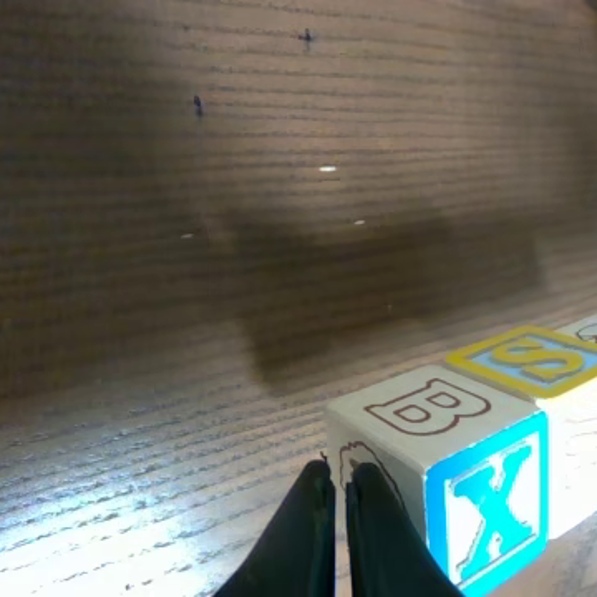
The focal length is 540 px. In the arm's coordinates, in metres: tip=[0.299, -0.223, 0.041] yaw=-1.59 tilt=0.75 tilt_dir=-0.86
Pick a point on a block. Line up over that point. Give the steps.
Block: at (456, 438)
Where the gripper would land: (226, 434)
Error right in the image ≈ 0.011 m
Error up in the image ≈ 0.011 m
Image right, in the arm's axes = (cos(yaw), sin(yaw)) = (cos(-1.59), sin(-1.59)) = (-0.019, -1.000)
Image up, in the arm's axes = (-sin(yaw), cos(yaw)) = (1.000, -0.019)
Move = error right × image right + error up × image up = 0.011 × (-0.019, -1.000) + 0.011 × (1.000, -0.019) = (0.011, -0.011) m
Goal = tip + move = (0.299, -0.223) + (0.011, -0.011) = (0.310, -0.234) m
Length of the move = √(0.011² + (-0.011)²) = 0.016 m
Lined up to begin with (within 0.02 m)? 0.016 < 0.02, so yes
